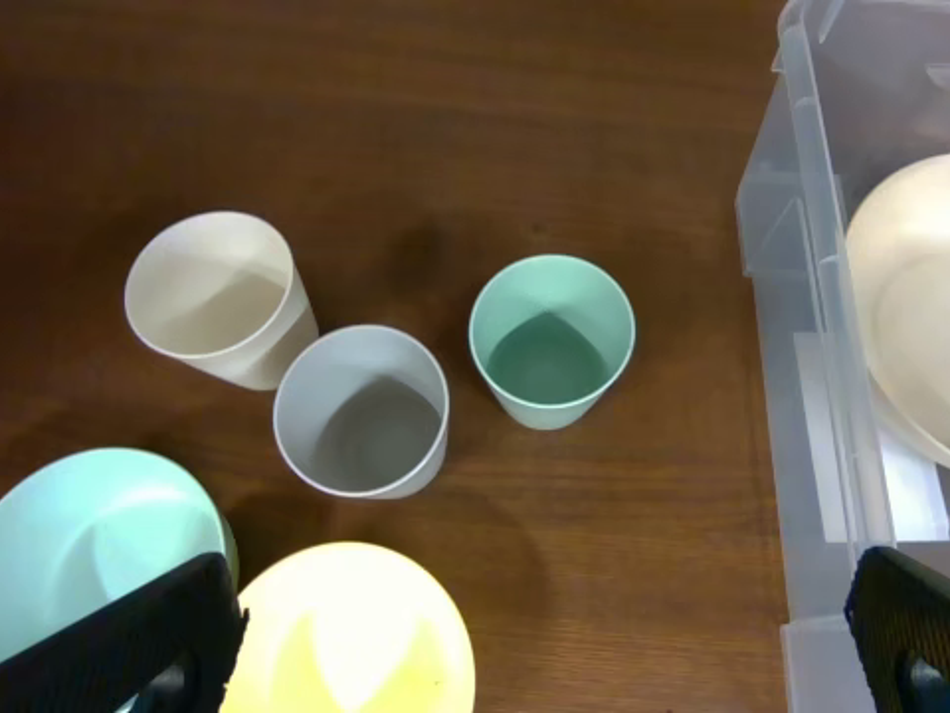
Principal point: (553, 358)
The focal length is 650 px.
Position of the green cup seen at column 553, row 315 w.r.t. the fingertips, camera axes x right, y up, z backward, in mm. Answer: [1, 58, -268]
